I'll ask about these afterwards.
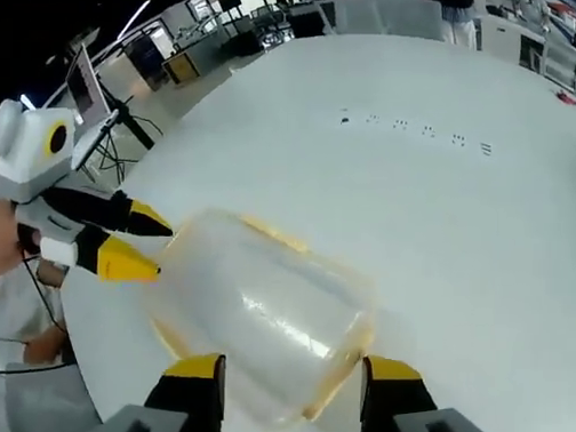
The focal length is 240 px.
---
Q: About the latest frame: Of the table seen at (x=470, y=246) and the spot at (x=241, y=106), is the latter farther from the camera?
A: Yes
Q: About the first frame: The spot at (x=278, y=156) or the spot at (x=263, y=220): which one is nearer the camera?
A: spot at (x=263, y=220)
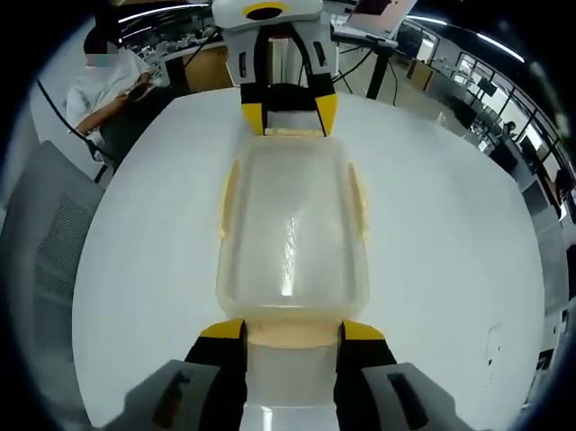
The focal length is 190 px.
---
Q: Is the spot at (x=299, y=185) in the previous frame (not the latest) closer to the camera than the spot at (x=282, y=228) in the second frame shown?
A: No
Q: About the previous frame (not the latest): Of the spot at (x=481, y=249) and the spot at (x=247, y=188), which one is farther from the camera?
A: spot at (x=247, y=188)
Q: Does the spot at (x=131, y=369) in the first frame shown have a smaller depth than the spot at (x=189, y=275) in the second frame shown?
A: No
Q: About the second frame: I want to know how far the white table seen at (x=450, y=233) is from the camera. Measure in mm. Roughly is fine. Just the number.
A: 172
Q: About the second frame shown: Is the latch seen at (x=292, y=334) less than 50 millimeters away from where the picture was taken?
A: No
